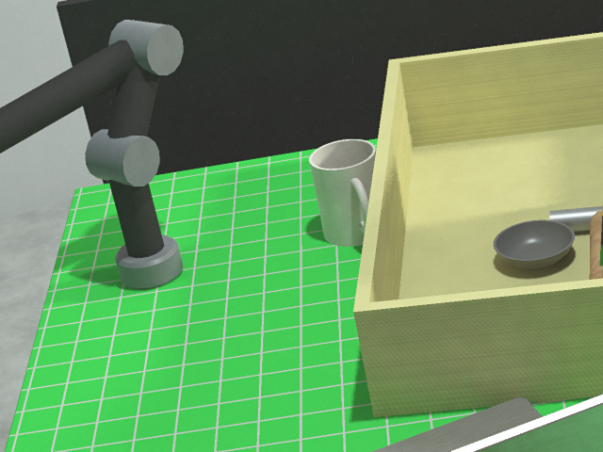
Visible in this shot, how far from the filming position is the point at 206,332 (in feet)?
5.921

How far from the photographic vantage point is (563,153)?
6.634 feet

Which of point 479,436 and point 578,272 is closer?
point 479,436

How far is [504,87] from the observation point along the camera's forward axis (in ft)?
6.762

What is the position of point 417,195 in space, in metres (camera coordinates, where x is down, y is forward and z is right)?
(-0.037, 1.994, 0.140)

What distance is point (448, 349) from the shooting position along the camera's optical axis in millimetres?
1561

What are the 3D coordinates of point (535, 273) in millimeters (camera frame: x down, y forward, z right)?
(51, 1783, 251)

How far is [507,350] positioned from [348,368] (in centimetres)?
20.1

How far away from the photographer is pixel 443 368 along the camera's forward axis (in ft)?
5.156

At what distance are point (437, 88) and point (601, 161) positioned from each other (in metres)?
0.228

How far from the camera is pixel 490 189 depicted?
1972 millimetres

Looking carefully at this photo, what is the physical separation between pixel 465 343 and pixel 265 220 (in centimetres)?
51.3

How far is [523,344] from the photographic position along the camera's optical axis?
1.549 meters

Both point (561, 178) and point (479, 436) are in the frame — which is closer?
point (479, 436)

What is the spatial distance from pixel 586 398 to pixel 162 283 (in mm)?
558

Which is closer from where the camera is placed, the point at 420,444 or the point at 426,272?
the point at 420,444

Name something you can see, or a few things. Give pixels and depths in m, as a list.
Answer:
- mug (343, 188): 1.883 m

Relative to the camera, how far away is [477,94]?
2070 mm
